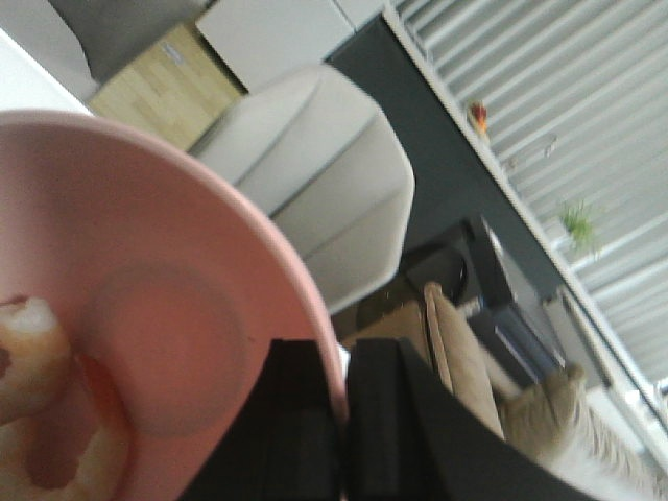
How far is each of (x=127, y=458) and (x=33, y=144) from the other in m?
0.11

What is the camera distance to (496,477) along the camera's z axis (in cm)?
7.2

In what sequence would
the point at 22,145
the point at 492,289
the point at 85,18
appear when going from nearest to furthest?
the point at 22,145, the point at 85,18, the point at 492,289

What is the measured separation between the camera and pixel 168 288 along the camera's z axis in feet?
0.56

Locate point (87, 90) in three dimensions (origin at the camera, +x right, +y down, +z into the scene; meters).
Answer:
(-0.538, -0.327, 1.144)

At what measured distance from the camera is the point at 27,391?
16.2 cm

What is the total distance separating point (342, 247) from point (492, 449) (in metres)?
1.08

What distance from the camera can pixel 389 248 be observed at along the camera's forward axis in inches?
44.56

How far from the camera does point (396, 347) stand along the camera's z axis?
11.2 cm

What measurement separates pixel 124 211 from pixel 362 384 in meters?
0.10

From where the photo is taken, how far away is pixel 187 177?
0.437 feet

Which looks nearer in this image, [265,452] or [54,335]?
[265,452]

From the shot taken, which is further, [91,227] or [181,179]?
[91,227]

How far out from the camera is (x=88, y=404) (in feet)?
0.57

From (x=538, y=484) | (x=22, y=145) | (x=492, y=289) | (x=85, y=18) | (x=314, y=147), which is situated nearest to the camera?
(x=538, y=484)

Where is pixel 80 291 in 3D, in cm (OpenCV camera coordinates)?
(-8.5, 1.8, 17.5)

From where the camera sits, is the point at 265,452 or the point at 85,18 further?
the point at 85,18

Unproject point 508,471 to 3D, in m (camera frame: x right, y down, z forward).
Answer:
(0.025, 0.033, 0.073)

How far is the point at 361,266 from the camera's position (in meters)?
1.14

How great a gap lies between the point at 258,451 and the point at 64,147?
0.320 ft

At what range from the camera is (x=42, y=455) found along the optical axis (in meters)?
0.17

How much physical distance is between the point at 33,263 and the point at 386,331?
159.2 centimetres

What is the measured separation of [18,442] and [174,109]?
8.033 ft
